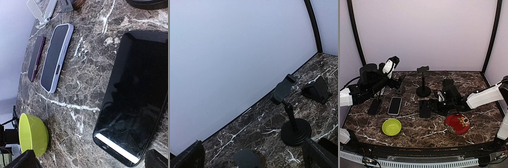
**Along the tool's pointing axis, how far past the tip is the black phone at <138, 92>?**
Approx. 2.2 inches.

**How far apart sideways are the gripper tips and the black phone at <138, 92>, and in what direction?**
Approximately 1.9 inches to the right.

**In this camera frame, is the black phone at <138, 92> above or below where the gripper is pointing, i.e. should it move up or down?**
Up, toward the black phone at <138, 92>.

